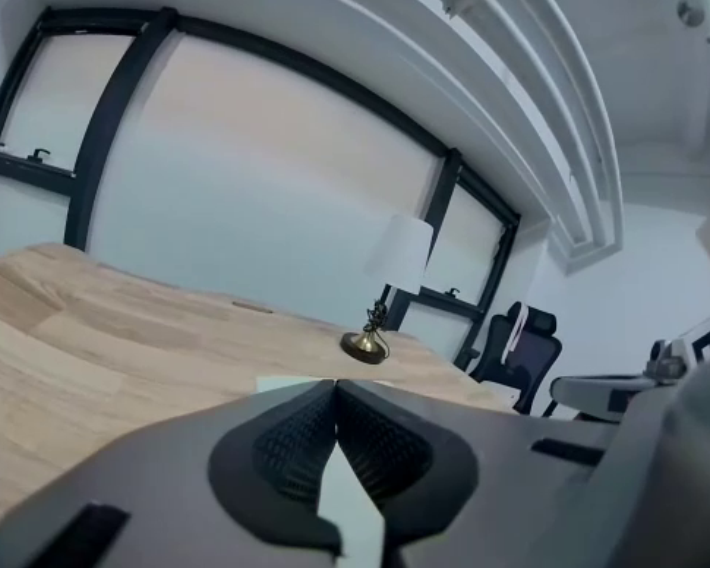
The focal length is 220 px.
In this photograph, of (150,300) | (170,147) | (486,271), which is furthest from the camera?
(486,271)

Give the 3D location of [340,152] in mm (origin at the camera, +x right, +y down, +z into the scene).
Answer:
(-58, -590, 899)

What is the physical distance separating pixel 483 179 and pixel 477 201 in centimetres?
14.6

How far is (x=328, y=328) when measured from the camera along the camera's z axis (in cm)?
65.6

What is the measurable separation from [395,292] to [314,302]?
1.573 feet

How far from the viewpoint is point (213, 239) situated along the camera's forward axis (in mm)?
777

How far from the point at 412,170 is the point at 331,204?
491 mm

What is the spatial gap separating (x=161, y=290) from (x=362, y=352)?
52.2cm

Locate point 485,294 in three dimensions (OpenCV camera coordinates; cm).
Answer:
(99.6, 8.9, 158.3)

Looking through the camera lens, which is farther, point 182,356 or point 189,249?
point 189,249

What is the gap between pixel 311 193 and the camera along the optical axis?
2.948 feet

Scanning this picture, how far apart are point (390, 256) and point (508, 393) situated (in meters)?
1.18

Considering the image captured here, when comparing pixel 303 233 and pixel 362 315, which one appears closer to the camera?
pixel 303 233

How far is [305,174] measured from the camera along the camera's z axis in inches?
34.06

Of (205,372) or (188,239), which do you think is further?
(188,239)

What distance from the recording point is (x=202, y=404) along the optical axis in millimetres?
226

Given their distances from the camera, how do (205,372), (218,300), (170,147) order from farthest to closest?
(170,147) → (218,300) → (205,372)

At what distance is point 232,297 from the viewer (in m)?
0.57

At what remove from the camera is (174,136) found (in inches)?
23.49

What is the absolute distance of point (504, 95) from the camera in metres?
0.74

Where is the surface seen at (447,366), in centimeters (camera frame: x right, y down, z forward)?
(31.4, 28.0, 70.8)

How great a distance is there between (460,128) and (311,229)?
0.87 meters

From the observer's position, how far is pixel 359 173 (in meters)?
0.96
